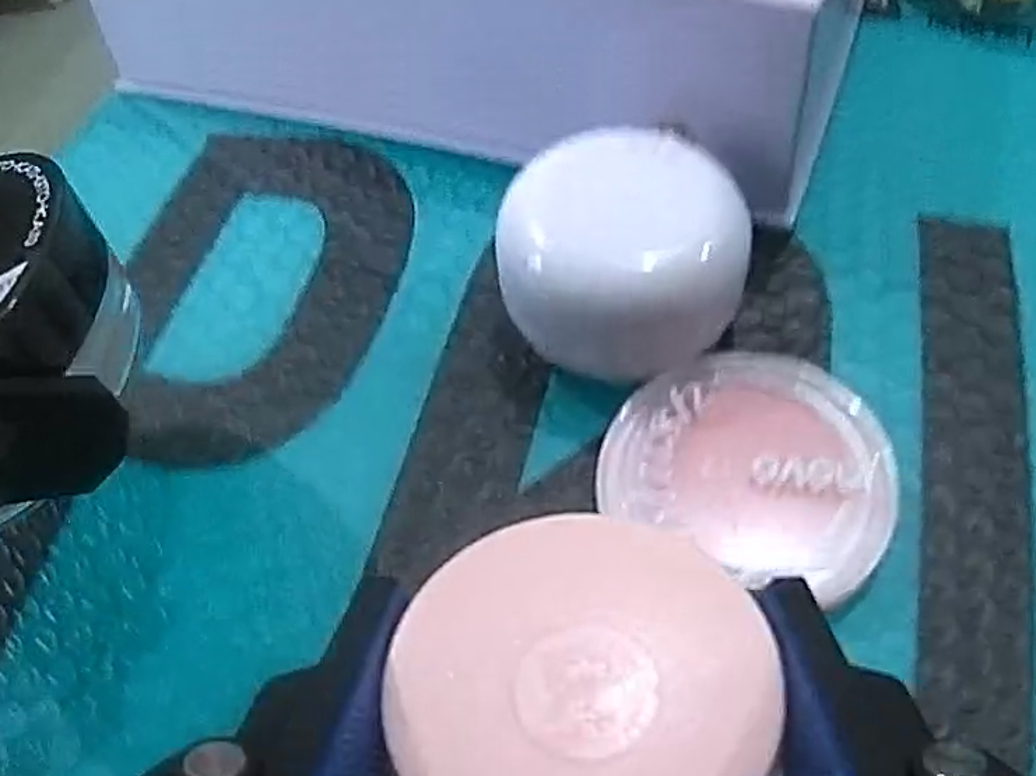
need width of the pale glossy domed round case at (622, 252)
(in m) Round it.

0.05 m

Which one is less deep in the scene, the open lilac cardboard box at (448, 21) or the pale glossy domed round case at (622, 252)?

the pale glossy domed round case

